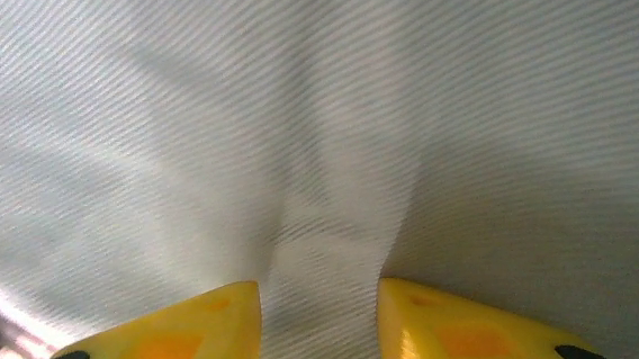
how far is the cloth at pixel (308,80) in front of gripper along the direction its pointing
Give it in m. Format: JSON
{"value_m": 0.009}

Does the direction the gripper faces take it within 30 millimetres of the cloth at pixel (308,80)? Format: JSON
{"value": false}

